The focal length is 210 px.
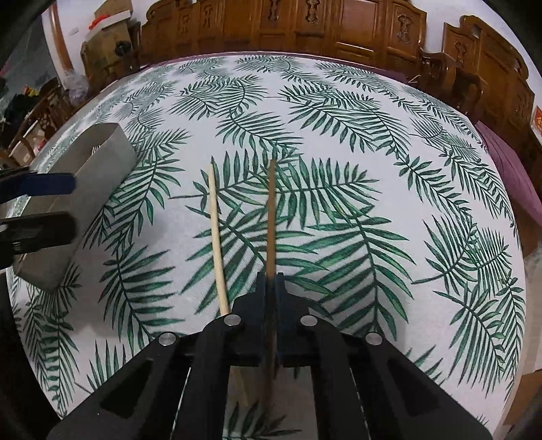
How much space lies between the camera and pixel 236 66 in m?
0.382

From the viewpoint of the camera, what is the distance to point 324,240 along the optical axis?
14.4 centimetres

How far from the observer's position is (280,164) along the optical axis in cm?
18.5

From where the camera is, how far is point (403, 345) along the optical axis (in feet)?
0.331

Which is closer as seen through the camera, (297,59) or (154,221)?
(154,221)

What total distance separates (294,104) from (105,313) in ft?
1.045

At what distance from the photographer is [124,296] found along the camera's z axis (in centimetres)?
12.7

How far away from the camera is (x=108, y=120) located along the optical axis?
1.027 feet

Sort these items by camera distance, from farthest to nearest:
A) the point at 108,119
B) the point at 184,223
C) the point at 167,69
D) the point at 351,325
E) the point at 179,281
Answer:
the point at 167,69 > the point at 108,119 > the point at 184,223 > the point at 179,281 > the point at 351,325

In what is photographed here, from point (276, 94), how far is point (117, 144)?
9.08 inches

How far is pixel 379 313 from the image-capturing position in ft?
0.376

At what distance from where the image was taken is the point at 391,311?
4.50 inches

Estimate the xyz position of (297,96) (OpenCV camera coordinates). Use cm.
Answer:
(4.2, -19.8, 26.5)

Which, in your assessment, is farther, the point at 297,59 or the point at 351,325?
the point at 297,59

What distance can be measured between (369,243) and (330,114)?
0.598 ft

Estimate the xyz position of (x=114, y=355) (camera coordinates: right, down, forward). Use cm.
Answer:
(-11.7, 9.6, 10.2)

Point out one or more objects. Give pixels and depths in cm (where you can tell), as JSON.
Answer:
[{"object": "pale chopstick", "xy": [215, 234], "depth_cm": 14.8}, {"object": "holder", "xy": [88, 190]}, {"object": "dark brown chopstick", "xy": [270, 217], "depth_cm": 15.3}]

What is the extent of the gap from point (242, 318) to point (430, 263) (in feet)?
0.483
